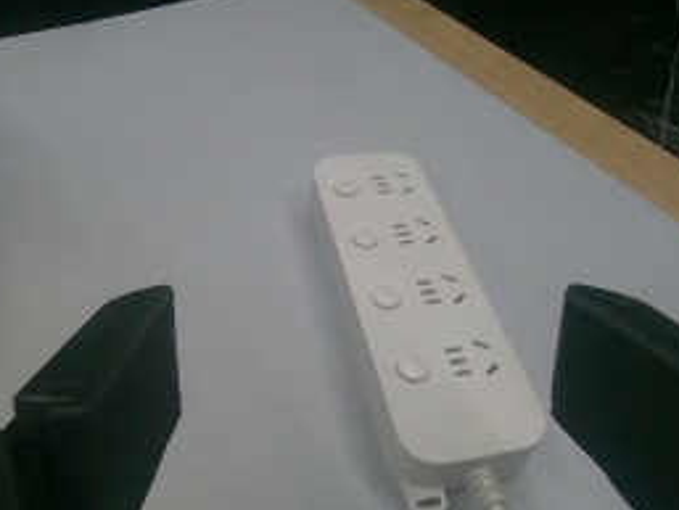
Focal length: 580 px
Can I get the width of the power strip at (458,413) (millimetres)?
Approximately 71 mm.

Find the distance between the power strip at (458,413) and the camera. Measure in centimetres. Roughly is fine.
Roughly 24 cm from the viewpoint.

